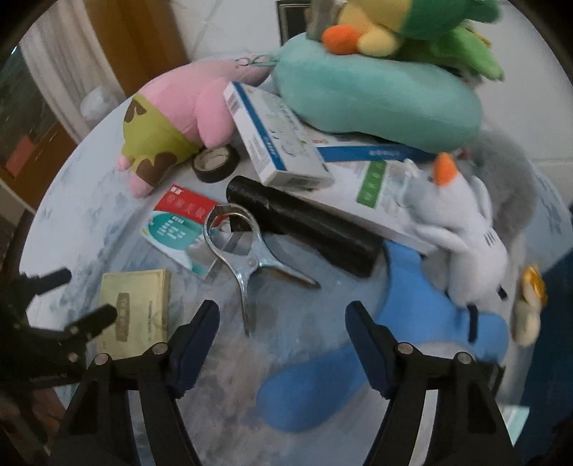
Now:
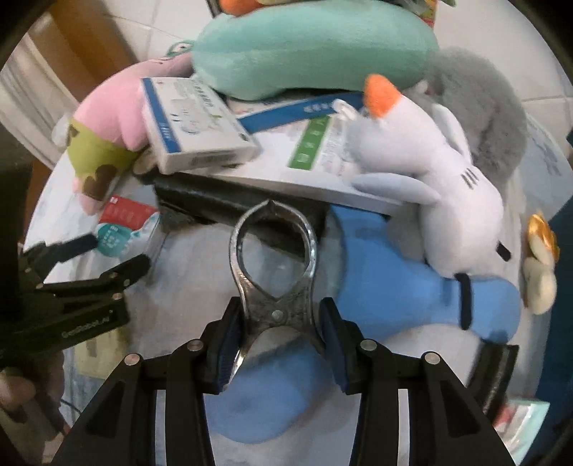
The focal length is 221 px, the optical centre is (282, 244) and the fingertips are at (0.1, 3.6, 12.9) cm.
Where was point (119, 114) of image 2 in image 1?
[197, 107]
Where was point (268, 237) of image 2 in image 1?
[330, 255]
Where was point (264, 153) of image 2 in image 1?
[336, 184]
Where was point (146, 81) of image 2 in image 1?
[237, 86]
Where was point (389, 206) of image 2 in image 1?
[429, 248]
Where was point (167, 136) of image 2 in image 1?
[273, 152]
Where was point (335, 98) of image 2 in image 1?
[392, 147]
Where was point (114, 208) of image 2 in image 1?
[176, 199]
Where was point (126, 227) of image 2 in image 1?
[194, 222]
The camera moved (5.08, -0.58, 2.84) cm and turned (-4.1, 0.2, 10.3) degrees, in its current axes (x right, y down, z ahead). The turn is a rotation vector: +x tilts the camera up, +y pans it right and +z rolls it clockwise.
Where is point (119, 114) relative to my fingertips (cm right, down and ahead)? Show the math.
In image 1: (197, 107)
Lens distortion: too large to triangulate
Estimated depth ~ 14.5 cm
Right of the camera ~ -16.2 cm
Down from the camera ~ -13.0 cm
Offset = (right, down, depth) - fingertips = (-16.2, -13.0, 14.5) - (0.1, 3.6, 12.9) = (-16.3, -16.6, 1.6) cm
Between the fingers? no
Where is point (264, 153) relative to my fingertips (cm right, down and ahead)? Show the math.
In image 1: (336, 184)
Lens distortion: small
With the camera's turn undone = (336, 184) rotated by (4.1, -0.2, -10.3) degrees = (323, 158)
Shift in x = 323 - 264 = 59 px
Pixels from centre = 323 - 282 = 41 px
Depth = (focal length * move right - pixels from centre * move ahead) / shift = (221 * 5.08 - 41 * 2.84) / 59 = (1122.68 - 116.44) / 59 = 1006.24 / 59 = 17.1 cm
Right of the camera ~ -1.5 cm
Down from the camera ~ -7.5 cm
Offset = (right, down, depth) - fingertips = (-1.5, -7.5, 17.1) - (0.1, 3.6, 12.9) = (-1.6, -11.1, 4.2) cm
Between the fingers? no
